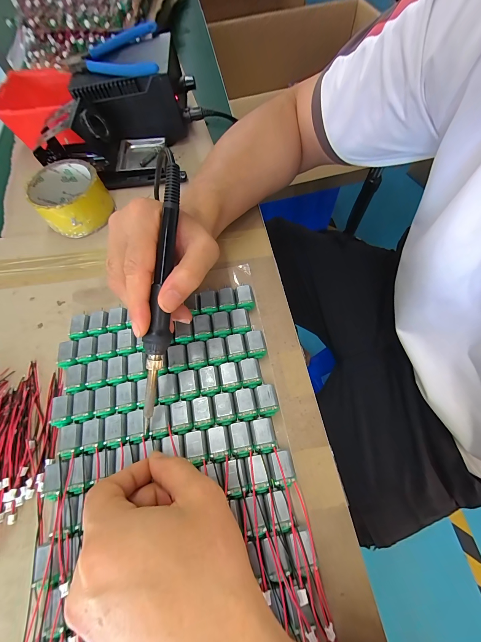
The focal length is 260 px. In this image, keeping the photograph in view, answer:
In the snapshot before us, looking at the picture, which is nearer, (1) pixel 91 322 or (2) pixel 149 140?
(1) pixel 91 322

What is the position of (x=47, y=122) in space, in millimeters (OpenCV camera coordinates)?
(-265, -272, 353)

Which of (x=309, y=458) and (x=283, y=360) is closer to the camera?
(x=309, y=458)

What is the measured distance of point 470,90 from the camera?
0.611 ft

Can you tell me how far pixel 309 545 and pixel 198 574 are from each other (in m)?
0.11

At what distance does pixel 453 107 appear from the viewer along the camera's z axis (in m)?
0.20

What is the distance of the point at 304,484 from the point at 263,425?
0.190ft

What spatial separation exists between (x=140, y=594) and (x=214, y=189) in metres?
0.30

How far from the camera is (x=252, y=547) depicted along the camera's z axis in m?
0.19

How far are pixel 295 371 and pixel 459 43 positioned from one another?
27.1 cm

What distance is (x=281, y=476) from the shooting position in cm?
20.6

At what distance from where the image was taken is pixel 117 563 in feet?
0.38

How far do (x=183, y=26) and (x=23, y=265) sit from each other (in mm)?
672

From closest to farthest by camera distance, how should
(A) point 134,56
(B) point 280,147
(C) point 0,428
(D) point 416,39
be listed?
1. (D) point 416,39
2. (C) point 0,428
3. (B) point 280,147
4. (A) point 134,56

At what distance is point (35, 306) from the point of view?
29.4 cm

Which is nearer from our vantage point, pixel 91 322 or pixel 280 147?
pixel 91 322

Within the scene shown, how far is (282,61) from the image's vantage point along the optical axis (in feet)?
2.87

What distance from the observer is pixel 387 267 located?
446 millimetres

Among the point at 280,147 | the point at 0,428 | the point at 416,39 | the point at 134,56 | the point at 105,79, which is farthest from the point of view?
the point at 134,56

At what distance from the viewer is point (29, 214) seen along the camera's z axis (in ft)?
1.16

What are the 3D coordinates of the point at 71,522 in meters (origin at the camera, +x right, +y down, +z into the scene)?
(-0.131, 0.155, 0.199)

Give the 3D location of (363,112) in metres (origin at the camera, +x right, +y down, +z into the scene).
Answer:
(0.122, -0.207, 0.256)

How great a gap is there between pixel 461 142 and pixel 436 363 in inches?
8.90
